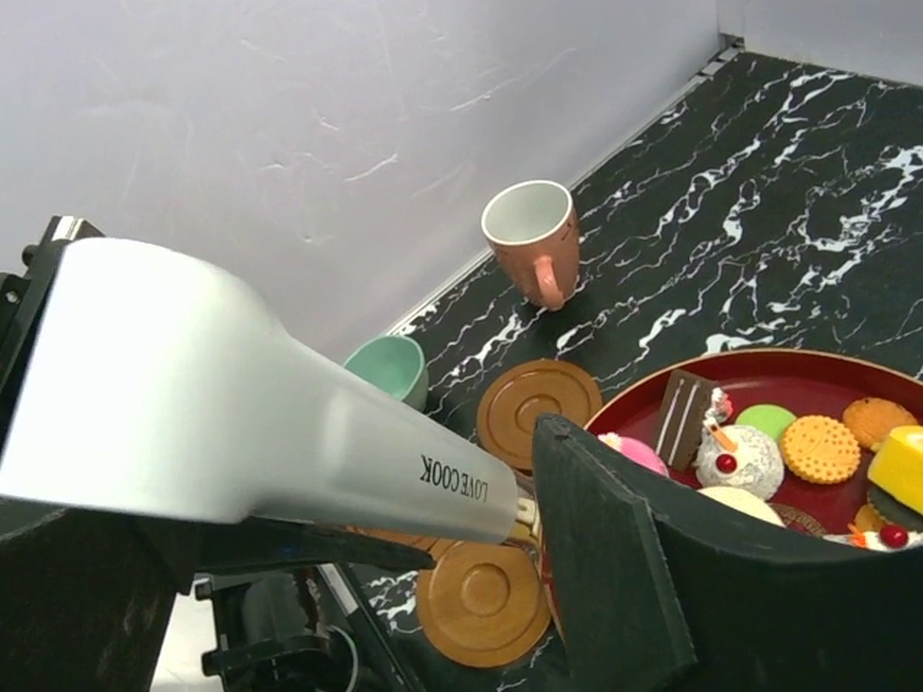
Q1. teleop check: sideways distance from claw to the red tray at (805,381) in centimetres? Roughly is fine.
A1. 31 centimeters to the right

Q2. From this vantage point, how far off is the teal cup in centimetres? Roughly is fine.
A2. 60 centimeters

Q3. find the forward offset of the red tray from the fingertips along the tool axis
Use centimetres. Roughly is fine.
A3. 20 centimeters

